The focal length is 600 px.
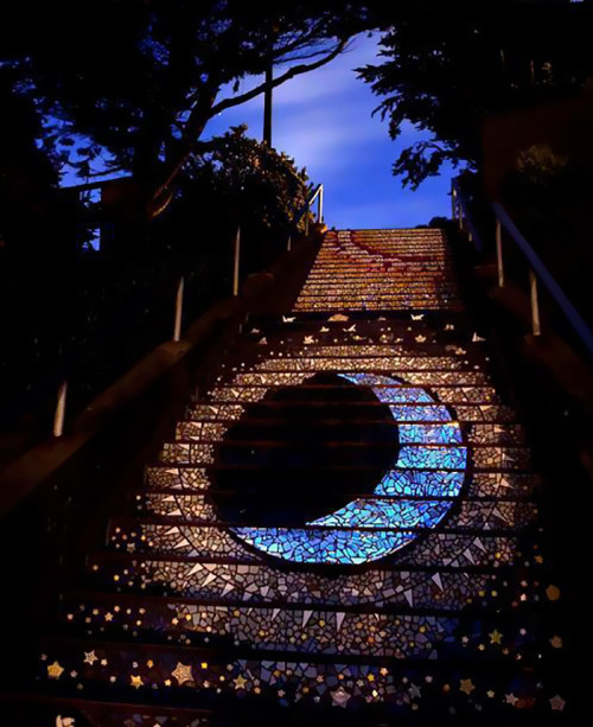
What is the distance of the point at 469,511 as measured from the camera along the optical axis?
346 centimetres

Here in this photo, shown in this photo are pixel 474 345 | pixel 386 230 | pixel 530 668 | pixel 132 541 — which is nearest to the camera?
pixel 530 668

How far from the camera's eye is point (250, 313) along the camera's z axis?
603 cm

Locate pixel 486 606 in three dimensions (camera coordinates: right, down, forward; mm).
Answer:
(919, 1174, 2908)

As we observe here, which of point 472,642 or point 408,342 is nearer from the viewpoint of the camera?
point 472,642

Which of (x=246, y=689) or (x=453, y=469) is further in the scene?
(x=453, y=469)

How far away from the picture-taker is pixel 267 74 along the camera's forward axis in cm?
1205

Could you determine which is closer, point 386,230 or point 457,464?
point 457,464

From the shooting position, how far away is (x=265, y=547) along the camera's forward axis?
3363 mm

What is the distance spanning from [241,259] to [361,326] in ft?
8.35

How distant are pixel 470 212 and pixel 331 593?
6.48m

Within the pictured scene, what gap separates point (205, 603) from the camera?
9.89 feet

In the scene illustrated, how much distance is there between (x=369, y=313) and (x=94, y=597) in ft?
12.0

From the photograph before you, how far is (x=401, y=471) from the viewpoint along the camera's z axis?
3727 mm

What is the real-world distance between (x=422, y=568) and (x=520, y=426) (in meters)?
1.30

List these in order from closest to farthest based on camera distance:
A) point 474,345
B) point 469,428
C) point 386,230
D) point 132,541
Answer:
point 132,541 < point 469,428 < point 474,345 < point 386,230

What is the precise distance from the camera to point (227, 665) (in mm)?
2758

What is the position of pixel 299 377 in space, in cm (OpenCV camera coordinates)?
(2, 11, 473)

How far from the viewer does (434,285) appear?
24.7ft

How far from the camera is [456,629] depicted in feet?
9.43

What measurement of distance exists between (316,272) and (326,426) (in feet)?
15.3

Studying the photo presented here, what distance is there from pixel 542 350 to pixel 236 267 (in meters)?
3.29

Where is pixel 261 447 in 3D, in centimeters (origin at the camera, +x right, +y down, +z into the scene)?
(-23, 55, 396)
